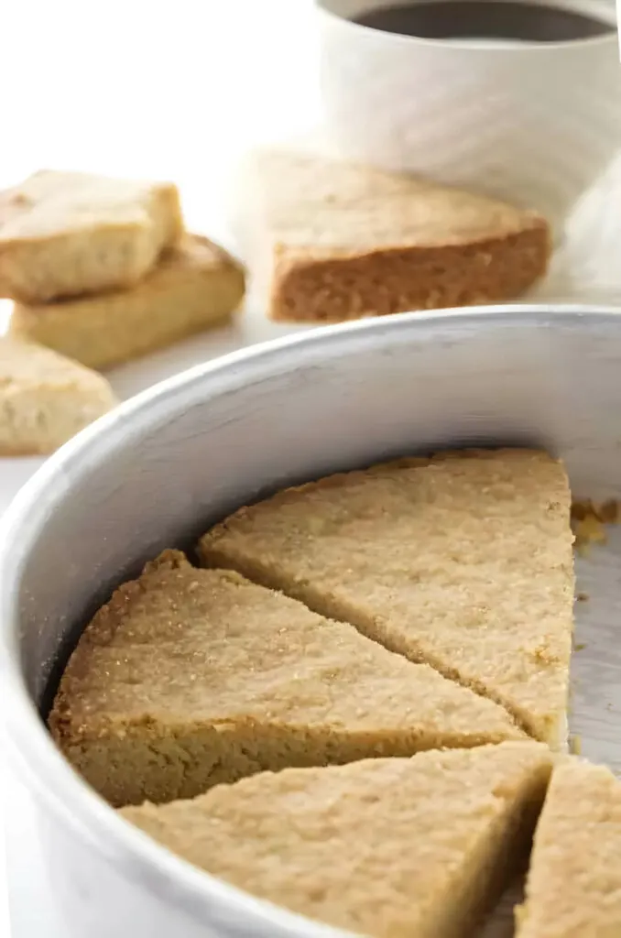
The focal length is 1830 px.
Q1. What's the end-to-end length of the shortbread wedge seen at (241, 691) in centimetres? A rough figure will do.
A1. 9 centimeters

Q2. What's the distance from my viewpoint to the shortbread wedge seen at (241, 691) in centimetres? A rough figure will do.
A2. 36 centimeters

